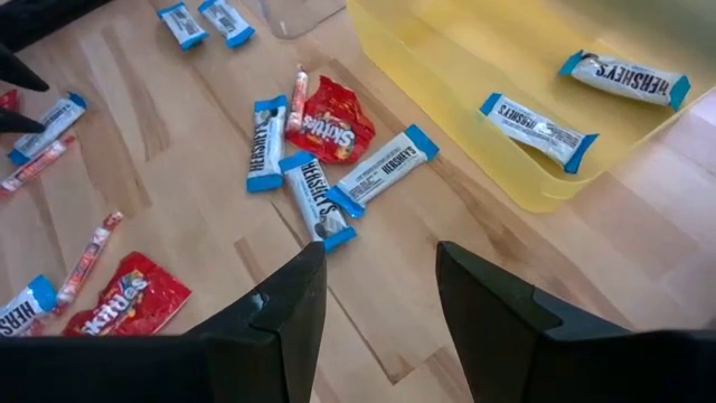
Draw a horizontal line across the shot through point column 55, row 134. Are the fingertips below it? yes
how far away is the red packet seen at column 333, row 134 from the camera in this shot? 31.3 cm
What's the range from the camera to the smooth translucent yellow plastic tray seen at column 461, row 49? 34.3 cm
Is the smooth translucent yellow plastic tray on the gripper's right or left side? right
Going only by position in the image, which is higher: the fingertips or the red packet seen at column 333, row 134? the red packet seen at column 333, row 134
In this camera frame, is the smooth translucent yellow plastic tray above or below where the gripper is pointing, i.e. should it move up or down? up
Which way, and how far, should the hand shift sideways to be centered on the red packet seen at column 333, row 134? 2.9 cm left
